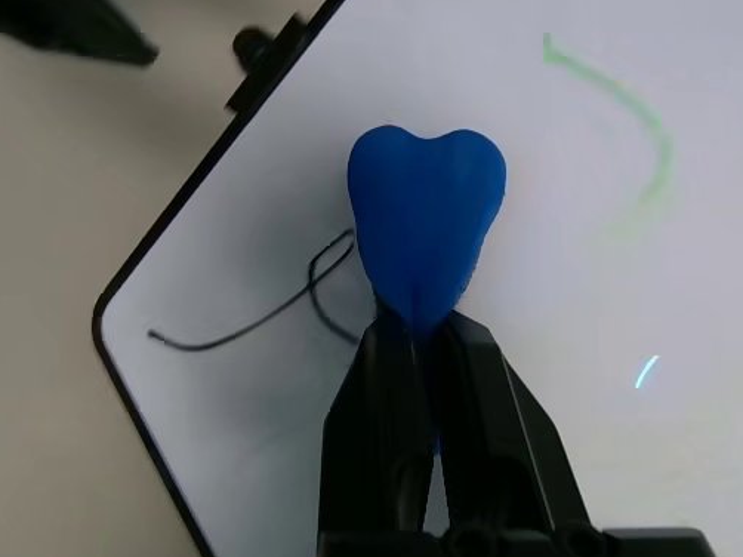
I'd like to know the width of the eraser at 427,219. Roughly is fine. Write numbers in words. twenty-seven millimetres
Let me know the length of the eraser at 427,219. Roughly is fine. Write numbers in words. forty-one millimetres
